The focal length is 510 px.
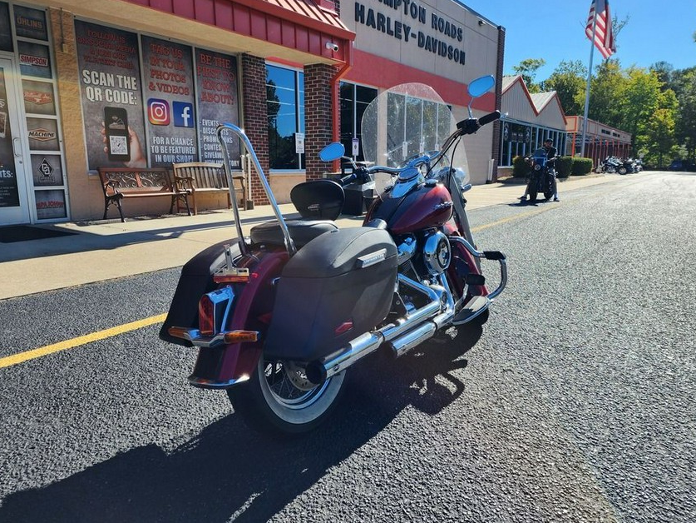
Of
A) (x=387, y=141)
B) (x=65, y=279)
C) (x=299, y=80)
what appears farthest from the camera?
(x=299, y=80)

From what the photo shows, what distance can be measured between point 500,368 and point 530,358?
280mm

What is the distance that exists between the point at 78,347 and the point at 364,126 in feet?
8.52

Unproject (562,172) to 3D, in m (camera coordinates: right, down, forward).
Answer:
(12.51, -5.16, 29.83)

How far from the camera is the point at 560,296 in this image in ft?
15.7

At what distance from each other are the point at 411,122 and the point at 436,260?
1310 millimetres

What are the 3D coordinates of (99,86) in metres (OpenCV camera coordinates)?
(-4.53, -3.19, 9.28)

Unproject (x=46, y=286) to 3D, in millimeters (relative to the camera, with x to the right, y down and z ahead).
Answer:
(-2867, 242, 4825)

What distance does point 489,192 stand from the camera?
1848 cm

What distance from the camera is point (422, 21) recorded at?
1882 cm

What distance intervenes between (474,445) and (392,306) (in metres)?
0.83

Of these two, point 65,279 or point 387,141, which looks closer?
point 387,141

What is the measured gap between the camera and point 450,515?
1.86 m

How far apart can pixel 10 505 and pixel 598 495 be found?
222cm

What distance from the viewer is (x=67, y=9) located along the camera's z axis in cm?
832

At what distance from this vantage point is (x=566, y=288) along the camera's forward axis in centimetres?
508

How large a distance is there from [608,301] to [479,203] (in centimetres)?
971

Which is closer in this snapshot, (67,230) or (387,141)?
(387,141)

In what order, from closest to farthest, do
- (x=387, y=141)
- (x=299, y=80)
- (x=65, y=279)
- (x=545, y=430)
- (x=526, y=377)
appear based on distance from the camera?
(x=545, y=430) < (x=526, y=377) < (x=387, y=141) < (x=65, y=279) < (x=299, y=80)

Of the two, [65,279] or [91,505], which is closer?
[91,505]

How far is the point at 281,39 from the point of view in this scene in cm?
910

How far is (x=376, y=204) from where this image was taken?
3.20m

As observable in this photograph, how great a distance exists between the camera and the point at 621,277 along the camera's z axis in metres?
5.54
